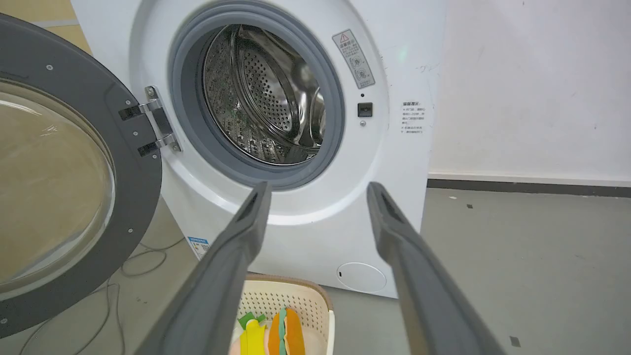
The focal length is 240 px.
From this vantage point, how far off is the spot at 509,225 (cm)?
74.2 cm from the camera.
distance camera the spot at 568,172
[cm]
Looks like 77.5 cm.
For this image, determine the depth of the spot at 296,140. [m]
About 0.872 m.
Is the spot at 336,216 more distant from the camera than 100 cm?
no
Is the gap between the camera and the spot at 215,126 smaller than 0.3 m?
no
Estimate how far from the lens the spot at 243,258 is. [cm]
It's 7.6 cm away.
